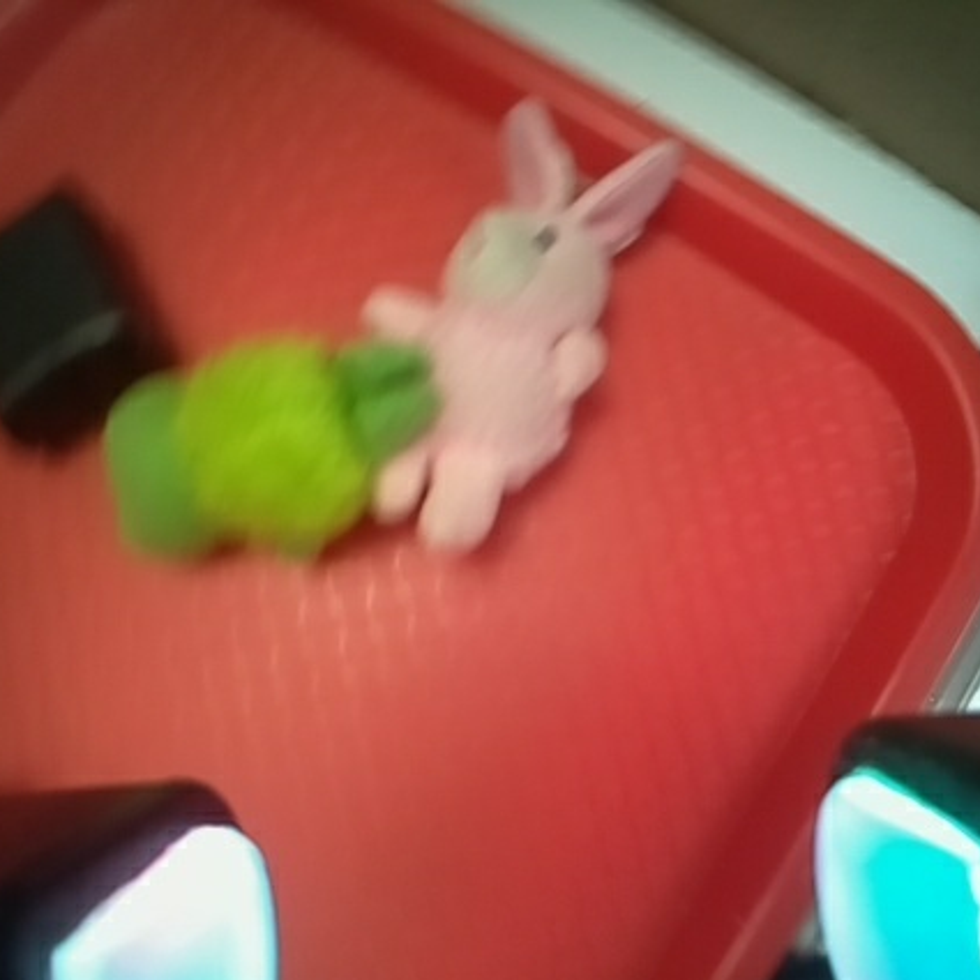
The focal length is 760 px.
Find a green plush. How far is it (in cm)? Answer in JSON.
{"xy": [259, 450], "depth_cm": 14.3}
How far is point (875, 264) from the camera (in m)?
0.175
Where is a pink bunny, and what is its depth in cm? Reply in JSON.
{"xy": [513, 323], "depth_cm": 15.5}
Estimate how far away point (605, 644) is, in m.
0.182
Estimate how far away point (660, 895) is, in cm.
17.7
